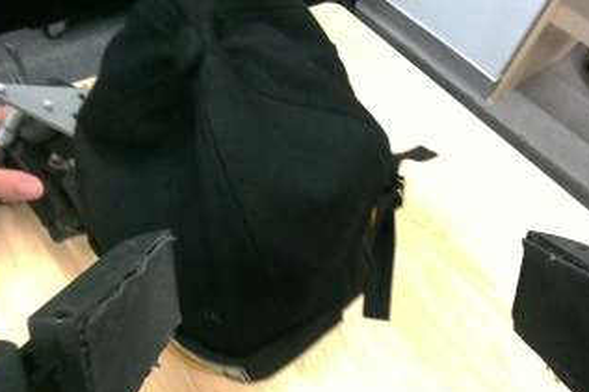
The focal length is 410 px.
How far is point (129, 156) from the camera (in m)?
0.186
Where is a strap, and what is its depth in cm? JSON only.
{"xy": [378, 259], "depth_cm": 24.2}
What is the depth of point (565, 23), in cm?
124.0
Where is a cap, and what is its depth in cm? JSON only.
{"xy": [251, 168], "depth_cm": 14.6}
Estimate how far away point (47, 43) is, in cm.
139.4
